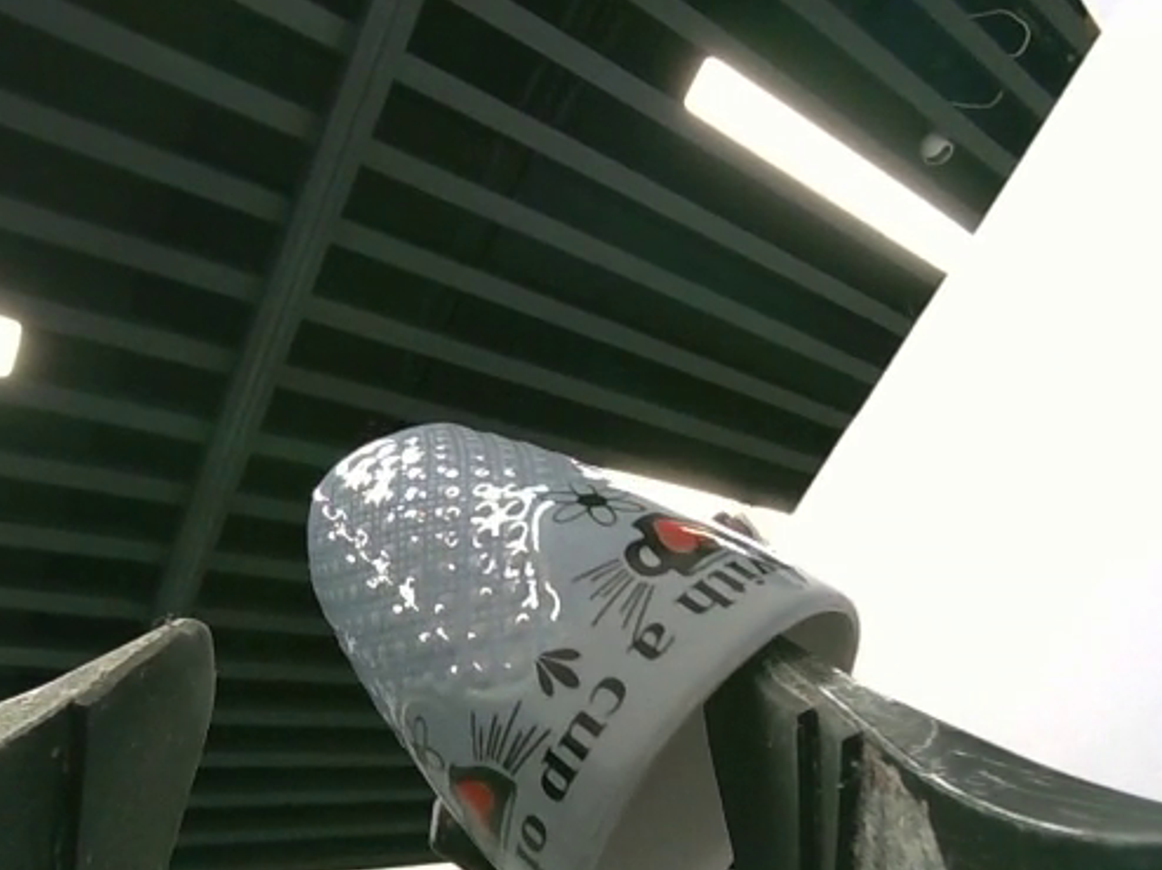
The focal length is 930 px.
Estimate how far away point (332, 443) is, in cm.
209.2
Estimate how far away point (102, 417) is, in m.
1.762
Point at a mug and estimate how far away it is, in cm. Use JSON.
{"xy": [537, 621], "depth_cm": 13.2}
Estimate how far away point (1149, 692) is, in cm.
57.5
